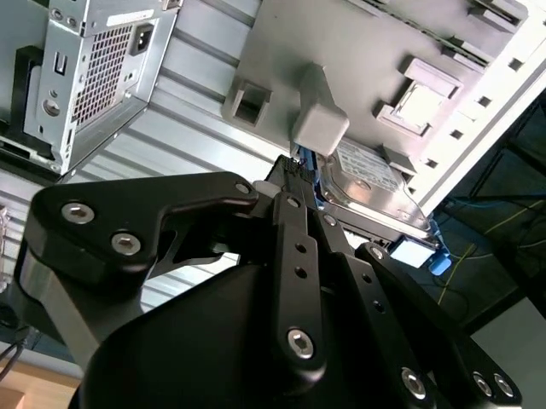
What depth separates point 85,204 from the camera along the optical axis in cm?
7.6

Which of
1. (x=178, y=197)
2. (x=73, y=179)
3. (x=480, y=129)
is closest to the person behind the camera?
(x=178, y=197)

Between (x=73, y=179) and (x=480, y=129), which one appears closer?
(x=480, y=129)

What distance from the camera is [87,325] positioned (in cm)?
6.3

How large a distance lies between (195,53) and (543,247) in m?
1.697

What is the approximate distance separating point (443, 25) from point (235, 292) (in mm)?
326

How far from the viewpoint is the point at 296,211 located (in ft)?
0.392

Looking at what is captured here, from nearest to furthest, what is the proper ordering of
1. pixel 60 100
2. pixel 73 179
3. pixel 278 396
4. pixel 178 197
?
pixel 278 396 → pixel 178 197 → pixel 60 100 → pixel 73 179

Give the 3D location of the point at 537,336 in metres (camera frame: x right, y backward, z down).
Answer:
(1.144, -1.436, 0.574)

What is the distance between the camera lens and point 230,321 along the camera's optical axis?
7.1 centimetres

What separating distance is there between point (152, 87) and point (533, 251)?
5.616 ft

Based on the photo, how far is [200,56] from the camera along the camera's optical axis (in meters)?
0.328

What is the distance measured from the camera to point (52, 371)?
2.882 feet

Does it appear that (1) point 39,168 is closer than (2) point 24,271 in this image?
No

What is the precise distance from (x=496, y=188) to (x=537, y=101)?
334 mm

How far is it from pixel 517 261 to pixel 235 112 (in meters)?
1.655

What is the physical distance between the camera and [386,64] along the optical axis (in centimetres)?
31.8

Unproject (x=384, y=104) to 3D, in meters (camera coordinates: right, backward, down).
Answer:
(0.110, -0.329, -0.096)

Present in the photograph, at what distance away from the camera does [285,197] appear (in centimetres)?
12.4

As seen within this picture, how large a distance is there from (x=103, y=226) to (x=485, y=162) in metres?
1.425

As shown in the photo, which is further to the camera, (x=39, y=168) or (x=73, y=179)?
(x=73, y=179)

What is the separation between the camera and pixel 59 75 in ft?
0.569

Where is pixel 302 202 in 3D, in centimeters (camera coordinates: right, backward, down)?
(1.2, -12.8, 0.0)
